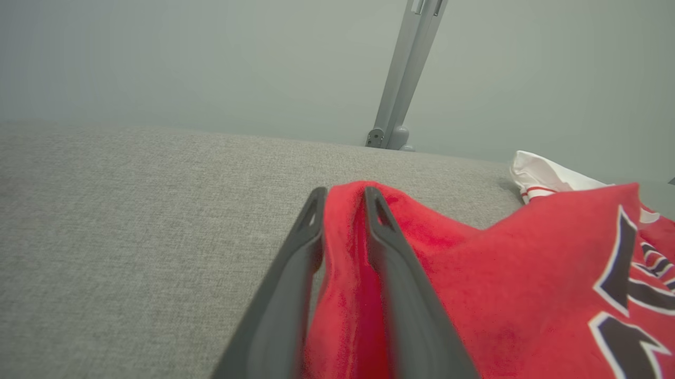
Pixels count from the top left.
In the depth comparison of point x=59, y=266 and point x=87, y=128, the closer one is point x=59, y=266.
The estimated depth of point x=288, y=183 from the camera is 194 mm.
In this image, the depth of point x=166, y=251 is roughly 138 mm.
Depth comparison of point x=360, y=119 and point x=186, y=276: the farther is point x=360, y=119.
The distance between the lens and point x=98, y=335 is 104 mm.
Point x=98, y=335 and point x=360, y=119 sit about 501 mm from each other.
